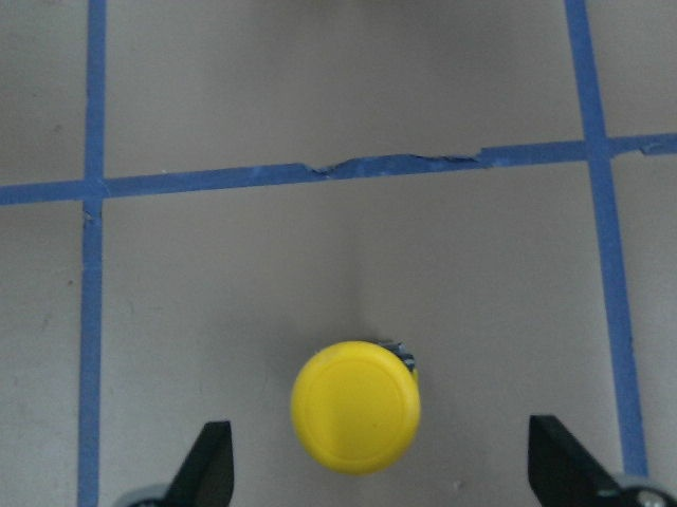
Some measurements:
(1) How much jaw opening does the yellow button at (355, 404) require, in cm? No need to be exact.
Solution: To fit around the yellow button at (355, 404), the fingers should spread 5 centimeters.
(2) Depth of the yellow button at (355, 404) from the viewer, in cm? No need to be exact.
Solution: Seen from the camera, the yellow button at (355, 404) lies at a depth of 17 centimeters.
